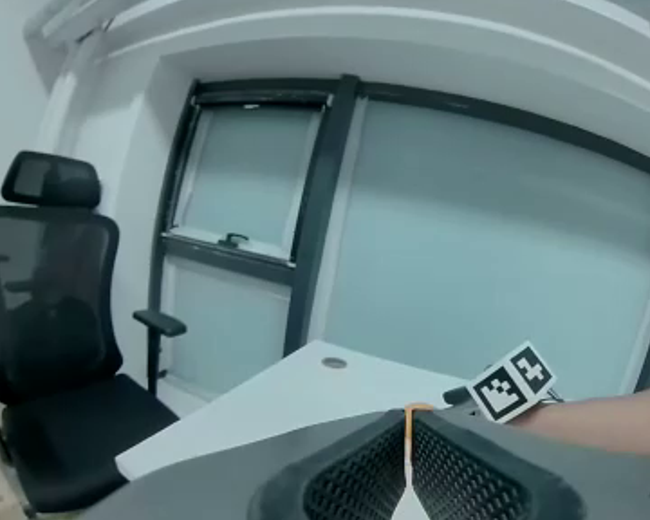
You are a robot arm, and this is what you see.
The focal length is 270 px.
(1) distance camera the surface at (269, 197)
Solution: 1.38 m
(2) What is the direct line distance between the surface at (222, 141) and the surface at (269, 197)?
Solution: 0.47 m
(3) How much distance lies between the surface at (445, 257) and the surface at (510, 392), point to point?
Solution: 0.90 m
